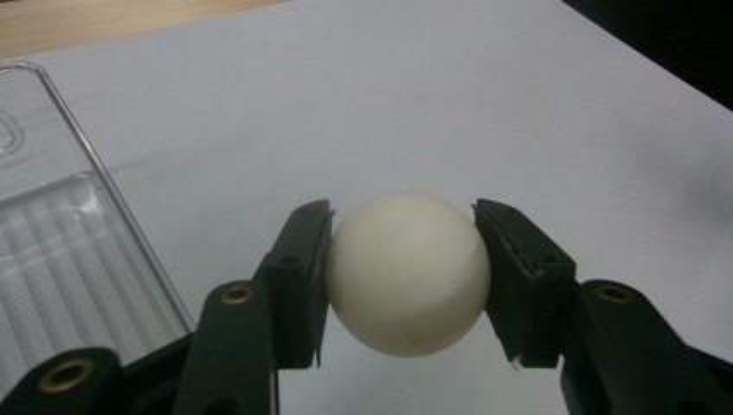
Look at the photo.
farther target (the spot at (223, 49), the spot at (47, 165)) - the spot at (223, 49)
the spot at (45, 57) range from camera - 10.2 in
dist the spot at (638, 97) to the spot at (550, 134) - 6.1 in
